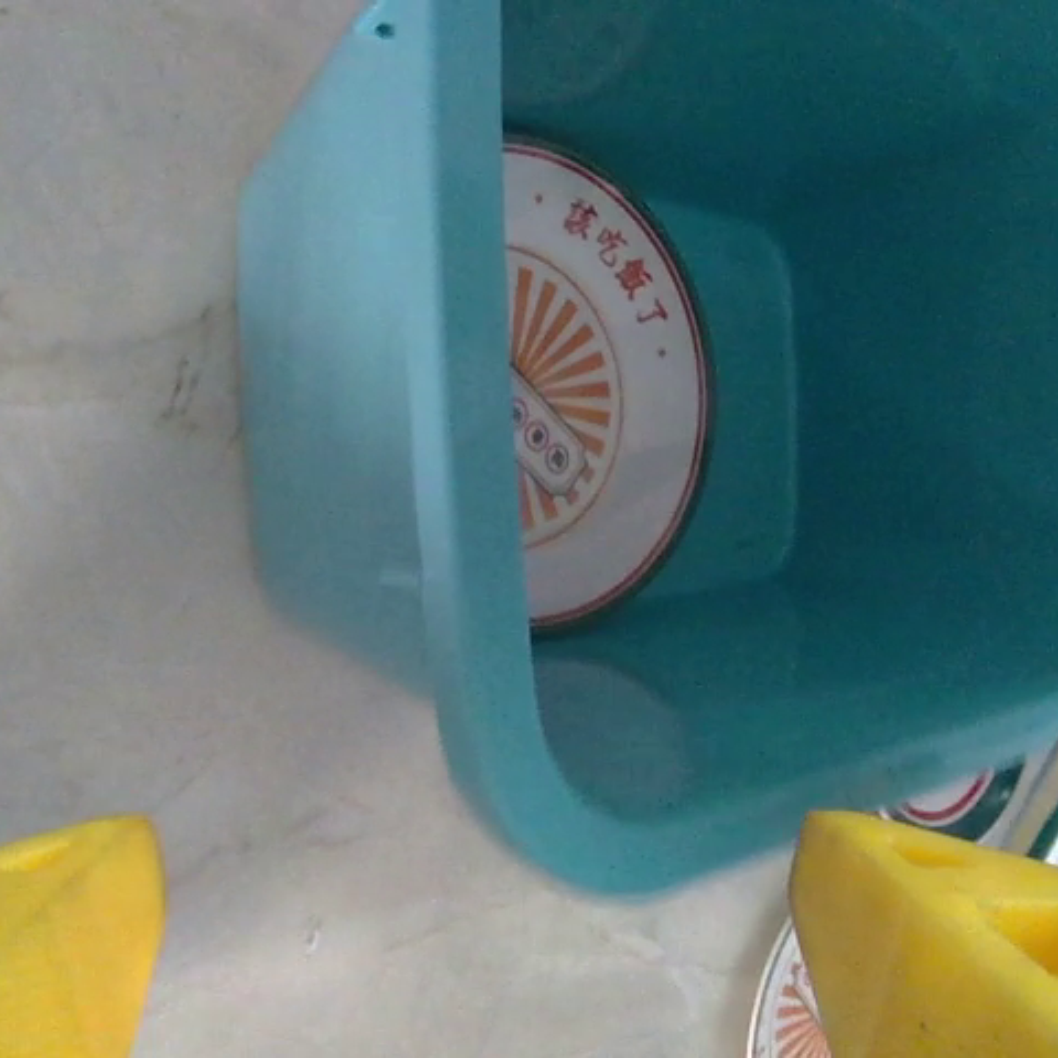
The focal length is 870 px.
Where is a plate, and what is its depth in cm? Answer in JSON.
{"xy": [611, 386], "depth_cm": 33.9}
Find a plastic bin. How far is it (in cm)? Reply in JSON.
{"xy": [920, 199], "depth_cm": 37.5}
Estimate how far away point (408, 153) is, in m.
0.14
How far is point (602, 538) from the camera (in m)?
0.34
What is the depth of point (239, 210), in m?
0.30
